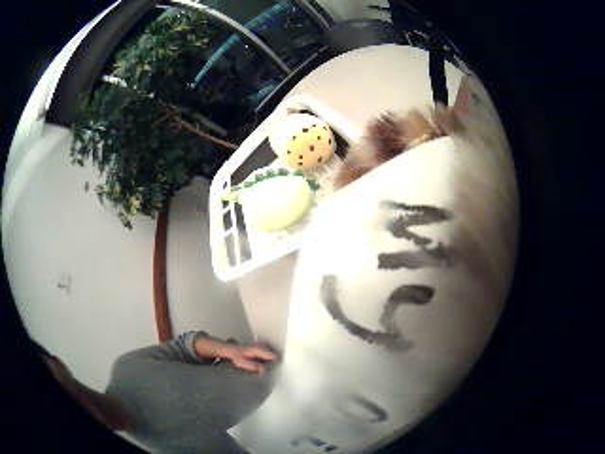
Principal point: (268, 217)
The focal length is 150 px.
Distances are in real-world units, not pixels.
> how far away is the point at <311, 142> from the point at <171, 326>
I'd say 124.7 centimeters.
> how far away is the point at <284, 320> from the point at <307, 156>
I'd say 34.9 centimeters.
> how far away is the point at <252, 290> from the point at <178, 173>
I'd say 70.1 centimeters.
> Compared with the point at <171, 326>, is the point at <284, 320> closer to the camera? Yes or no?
yes
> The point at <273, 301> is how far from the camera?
Looks like 32.8 centimeters.
